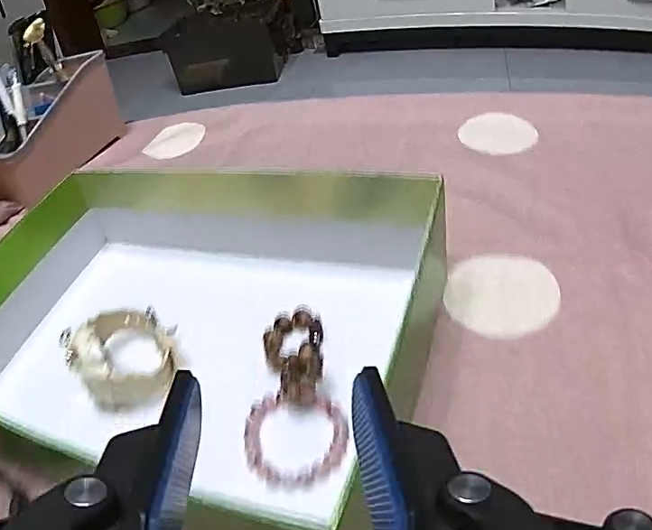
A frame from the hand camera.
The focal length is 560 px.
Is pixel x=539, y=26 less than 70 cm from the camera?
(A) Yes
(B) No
B
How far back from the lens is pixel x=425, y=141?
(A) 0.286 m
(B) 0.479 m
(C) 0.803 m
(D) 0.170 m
B
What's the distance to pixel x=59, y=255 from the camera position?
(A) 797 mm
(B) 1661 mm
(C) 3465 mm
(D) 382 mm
D
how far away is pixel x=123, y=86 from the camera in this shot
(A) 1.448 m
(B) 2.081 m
B
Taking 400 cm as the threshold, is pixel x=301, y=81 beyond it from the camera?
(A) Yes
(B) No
B
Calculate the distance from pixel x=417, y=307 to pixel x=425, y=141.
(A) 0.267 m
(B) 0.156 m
A
